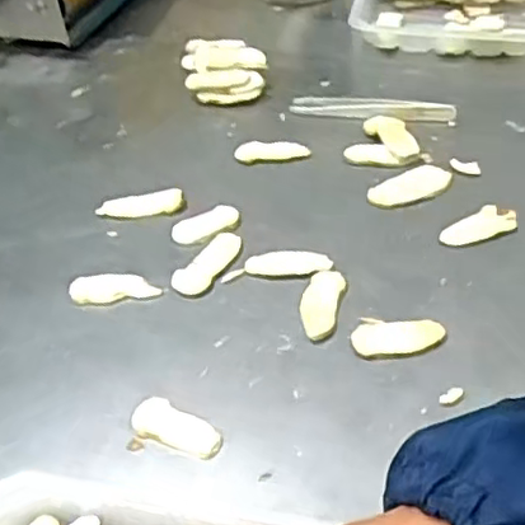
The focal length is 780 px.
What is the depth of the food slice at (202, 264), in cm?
43.5
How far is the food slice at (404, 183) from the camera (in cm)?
47.8
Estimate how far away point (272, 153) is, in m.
0.51
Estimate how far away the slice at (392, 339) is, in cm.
38.8
